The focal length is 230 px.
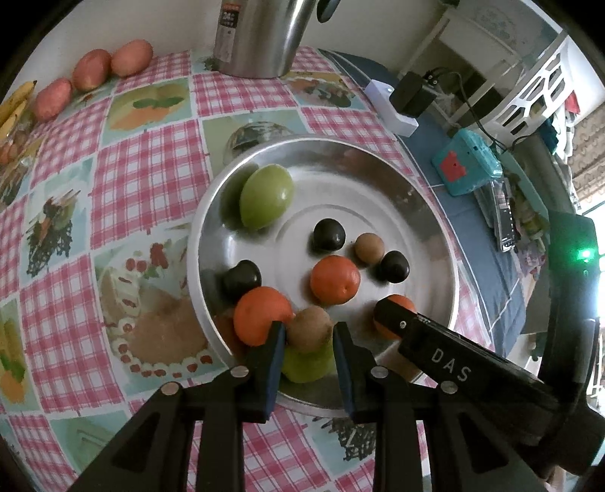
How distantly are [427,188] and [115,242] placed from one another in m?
0.358

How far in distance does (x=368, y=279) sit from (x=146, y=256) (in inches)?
7.44

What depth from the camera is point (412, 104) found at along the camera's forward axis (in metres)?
0.245

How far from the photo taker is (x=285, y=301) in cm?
14.4

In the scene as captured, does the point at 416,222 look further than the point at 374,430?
Yes

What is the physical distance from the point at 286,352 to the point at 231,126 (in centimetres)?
22.5

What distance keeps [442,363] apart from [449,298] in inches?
5.49

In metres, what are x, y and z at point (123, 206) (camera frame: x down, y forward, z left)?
(-0.053, 0.152, 0.161)

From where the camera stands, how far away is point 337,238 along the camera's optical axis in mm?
181

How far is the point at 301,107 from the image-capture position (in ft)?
0.801

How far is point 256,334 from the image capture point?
132 mm

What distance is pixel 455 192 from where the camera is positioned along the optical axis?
0.285 metres

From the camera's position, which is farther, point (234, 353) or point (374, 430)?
point (374, 430)

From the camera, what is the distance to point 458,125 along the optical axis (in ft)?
1.273

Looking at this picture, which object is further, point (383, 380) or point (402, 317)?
point (402, 317)

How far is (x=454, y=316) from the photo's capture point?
0.594 ft

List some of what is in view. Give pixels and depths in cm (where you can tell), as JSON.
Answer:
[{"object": "white charger", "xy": [401, 123], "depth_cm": 27.3}, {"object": "small brown fruit", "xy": [369, 248], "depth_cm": 18.8}, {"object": "steel kettle", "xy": [261, 34]}, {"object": "brown round fruit", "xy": [309, 327], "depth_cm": 12.0}, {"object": "steel bowl", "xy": [427, 211], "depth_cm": 21.4}]

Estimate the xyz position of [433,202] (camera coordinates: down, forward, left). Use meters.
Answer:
(-0.085, 0.268, -0.169)
